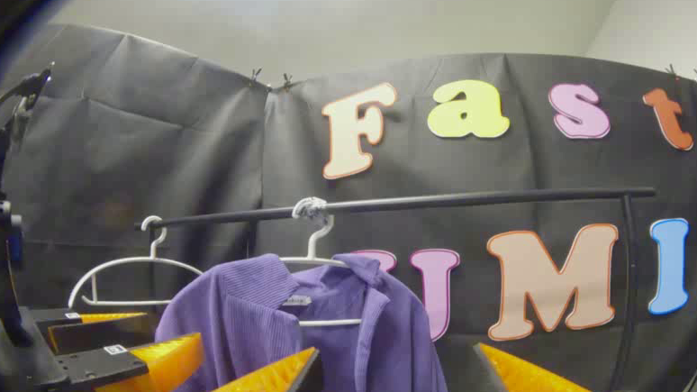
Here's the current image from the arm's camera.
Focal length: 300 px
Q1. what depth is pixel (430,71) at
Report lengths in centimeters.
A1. ~87.1 cm

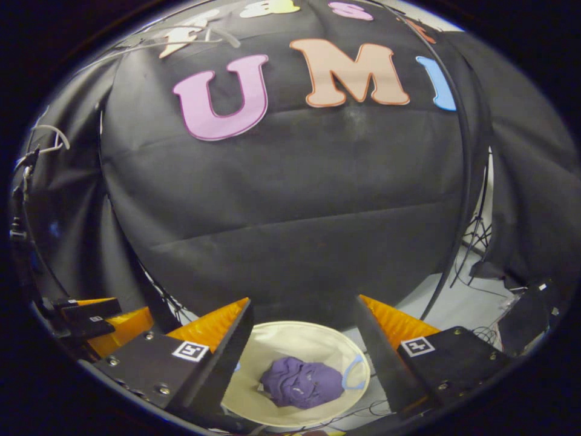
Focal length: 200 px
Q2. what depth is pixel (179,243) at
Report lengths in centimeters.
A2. ~55.0 cm

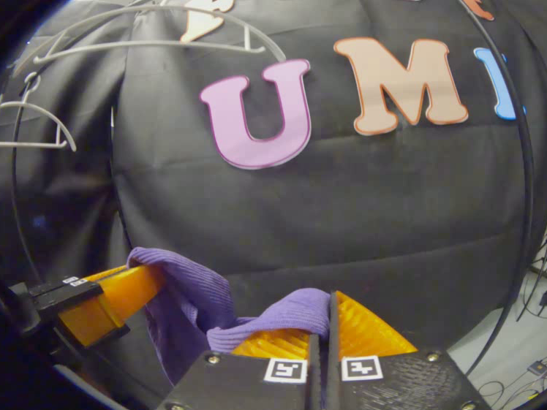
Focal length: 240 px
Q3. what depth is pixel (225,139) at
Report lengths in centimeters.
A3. ~57.1 cm

